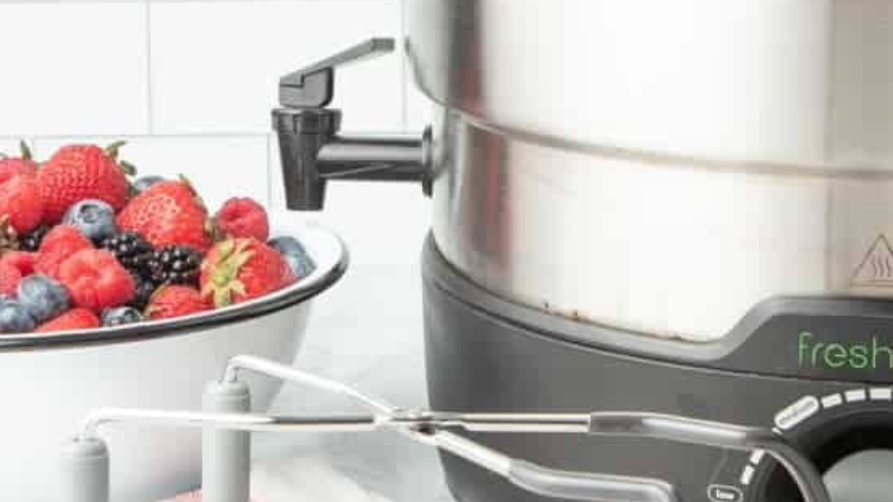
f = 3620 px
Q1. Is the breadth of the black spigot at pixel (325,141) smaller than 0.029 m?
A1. No

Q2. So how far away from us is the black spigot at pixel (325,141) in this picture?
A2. Roughly 1.231 m

